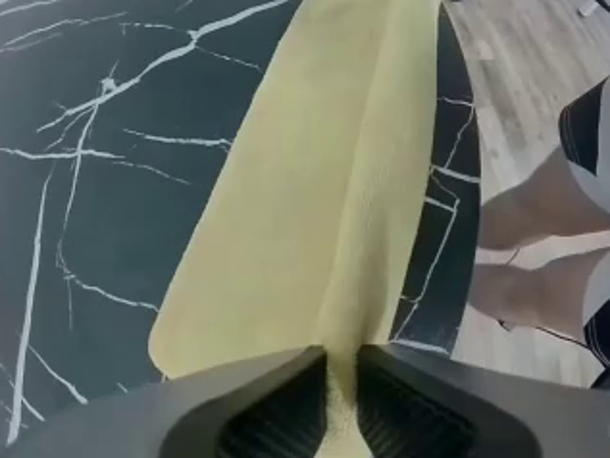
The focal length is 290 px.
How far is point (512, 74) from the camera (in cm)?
101.5
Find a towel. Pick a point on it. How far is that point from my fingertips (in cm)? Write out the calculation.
Where the fingertips would meet: at (353, 339), depth: about 11.0 cm
Towel: at (330, 164), depth: about 14.0 cm
Ahead = object depth - fingertip depth = 14.0 - 11.0 = 3.0 cm
Right of the fingertips: about -1.0 cm
Down from the fingertips: about -7.4 cm
Straight-line distance = sqrt(ahead^2 + right^2 + down^2) = sqrt(3.0^2 + (-1.0)^2 + (-7.4)^2) = 8.0 cm
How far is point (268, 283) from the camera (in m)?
0.123
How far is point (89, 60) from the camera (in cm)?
14.5
